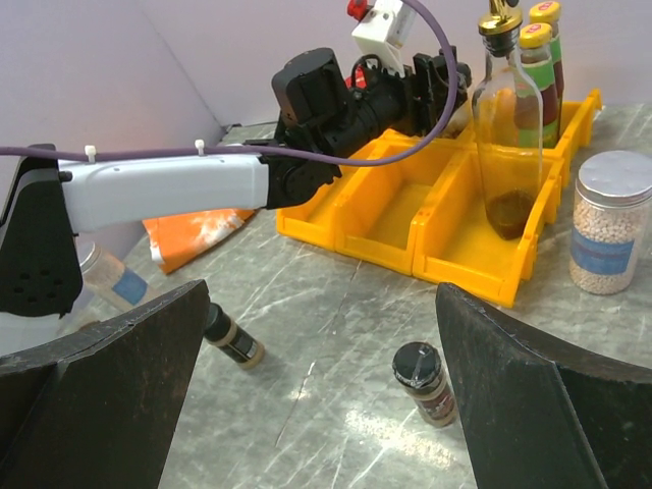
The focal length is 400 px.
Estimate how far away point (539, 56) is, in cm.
43.4
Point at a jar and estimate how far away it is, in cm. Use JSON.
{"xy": [614, 180], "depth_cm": 32.7}
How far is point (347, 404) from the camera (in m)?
0.445
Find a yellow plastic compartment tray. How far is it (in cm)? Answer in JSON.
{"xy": [392, 216], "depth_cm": 59.8}
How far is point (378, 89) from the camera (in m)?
0.464
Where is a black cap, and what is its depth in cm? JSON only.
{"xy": [418, 362], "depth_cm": 33.5}
